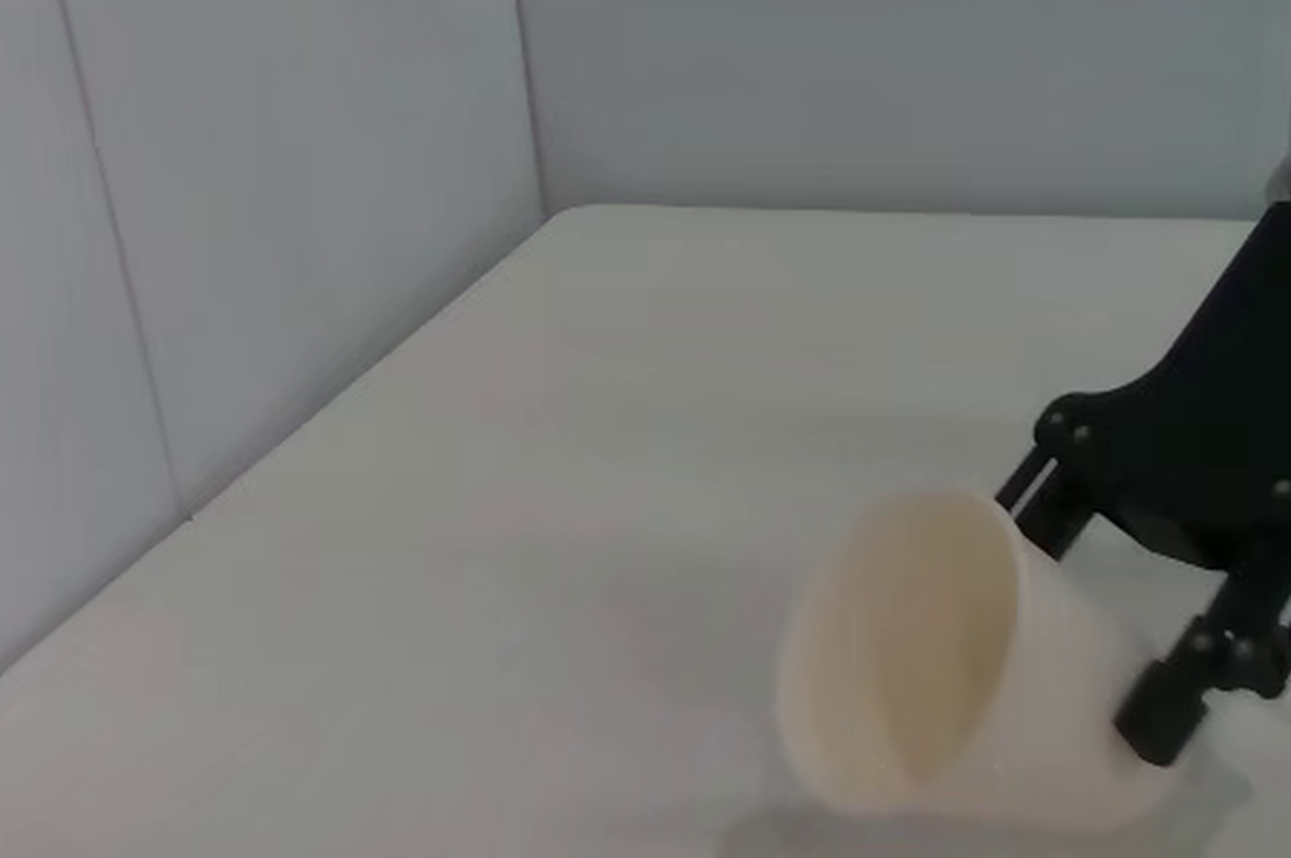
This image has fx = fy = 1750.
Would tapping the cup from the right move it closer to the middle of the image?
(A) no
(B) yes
B
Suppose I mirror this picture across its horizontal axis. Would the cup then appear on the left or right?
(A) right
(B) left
A
